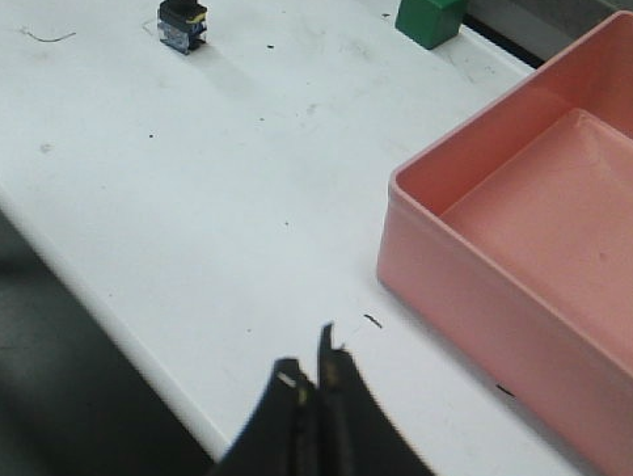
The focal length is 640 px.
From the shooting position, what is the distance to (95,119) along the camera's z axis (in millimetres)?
529

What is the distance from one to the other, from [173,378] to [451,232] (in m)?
0.193

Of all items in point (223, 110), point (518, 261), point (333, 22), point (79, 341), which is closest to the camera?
point (518, 261)

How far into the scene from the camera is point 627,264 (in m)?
0.507

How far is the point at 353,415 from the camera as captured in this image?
3.53 inches

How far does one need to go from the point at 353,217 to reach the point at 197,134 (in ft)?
0.490

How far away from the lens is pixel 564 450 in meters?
0.412

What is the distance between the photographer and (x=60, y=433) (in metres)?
1.087

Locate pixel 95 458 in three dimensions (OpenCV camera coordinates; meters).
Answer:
(-0.365, 0.363, 1.070)

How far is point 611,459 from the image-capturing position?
0.387 metres

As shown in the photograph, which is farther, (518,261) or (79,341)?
(79,341)

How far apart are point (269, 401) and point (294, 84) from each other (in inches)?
20.68

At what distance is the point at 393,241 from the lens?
425 millimetres

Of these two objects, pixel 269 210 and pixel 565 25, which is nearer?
pixel 269 210

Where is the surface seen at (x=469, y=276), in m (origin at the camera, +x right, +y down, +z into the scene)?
(0.091, 0.022, 0.385)

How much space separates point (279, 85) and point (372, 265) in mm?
207

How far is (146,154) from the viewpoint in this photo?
0.515 m

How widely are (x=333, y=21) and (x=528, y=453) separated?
448mm

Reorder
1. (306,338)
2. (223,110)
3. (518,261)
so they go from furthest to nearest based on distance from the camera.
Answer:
(223,110) > (518,261) > (306,338)

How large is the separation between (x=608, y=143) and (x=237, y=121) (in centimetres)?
33.3

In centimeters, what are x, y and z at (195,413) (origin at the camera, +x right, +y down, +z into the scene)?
(-7.3, 10.7, 39.4)

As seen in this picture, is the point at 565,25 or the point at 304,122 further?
the point at 565,25

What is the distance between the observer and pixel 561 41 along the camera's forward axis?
61.6cm
